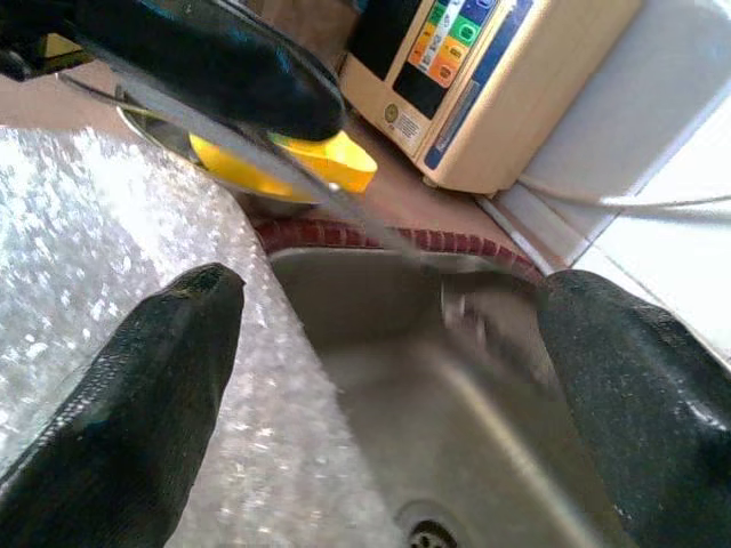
> ok so the spot at pixel (639, 180) and the spot at pixel (198, 236), which one is further away from the camera in this shot
The spot at pixel (639, 180).
> ok so the spot at pixel (391, 425) and the spot at pixel (134, 343), which one is further away from the camera in this shot
The spot at pixel (391, 425).
> ok so the spot at pixel (78, 168) and the spot at pixel (246, 483), which one is further away from the camera in this shot
The spot at pixel (78, 168).
> If I'm looking through this camera, how far away is the spot at pixel (85, 212)? Answer in meters.
0.197 metres.
> Compute the norm of the vector from the spot at pixel (198, 236) to the spot at pixel (391, 425). Answer in meters.
0.299 metres.
